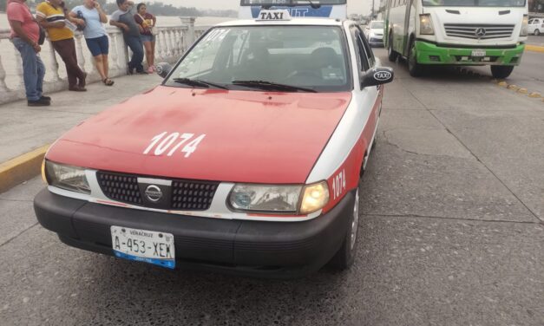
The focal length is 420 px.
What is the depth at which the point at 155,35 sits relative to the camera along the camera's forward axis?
11.3 m

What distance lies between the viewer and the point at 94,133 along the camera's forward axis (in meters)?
2.38

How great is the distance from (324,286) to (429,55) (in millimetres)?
8801

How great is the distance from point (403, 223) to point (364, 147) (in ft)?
2.39

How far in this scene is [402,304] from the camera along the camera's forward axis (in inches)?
89.2

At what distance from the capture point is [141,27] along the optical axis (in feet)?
32.8

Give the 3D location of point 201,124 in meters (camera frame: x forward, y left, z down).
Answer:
(2.38, 0.40, -0.22)

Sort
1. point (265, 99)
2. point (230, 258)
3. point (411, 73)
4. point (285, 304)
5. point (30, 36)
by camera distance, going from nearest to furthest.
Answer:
point (230, 258)
point (285, 304)
point (265, 99)
point (30, 36)
point (411, 73)

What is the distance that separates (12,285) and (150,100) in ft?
4.69

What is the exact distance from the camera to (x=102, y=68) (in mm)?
8367

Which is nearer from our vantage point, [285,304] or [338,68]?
[285,304]

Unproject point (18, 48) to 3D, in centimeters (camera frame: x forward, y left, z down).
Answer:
(601, 363, -165)

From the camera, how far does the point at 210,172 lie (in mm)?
1944

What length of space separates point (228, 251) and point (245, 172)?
0.36m

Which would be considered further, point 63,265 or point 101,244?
point 63,265

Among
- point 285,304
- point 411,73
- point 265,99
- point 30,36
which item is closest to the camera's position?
point 285,304

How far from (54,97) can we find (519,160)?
23.1 ft

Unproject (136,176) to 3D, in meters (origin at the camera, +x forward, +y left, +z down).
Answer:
(2.03, 0.66, 0.07)

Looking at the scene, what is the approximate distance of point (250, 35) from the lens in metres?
3.63

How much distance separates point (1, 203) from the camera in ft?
11.7

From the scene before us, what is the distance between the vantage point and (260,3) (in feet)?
31.8

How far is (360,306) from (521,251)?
1.30 m

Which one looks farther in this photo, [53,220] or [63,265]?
[63,265]
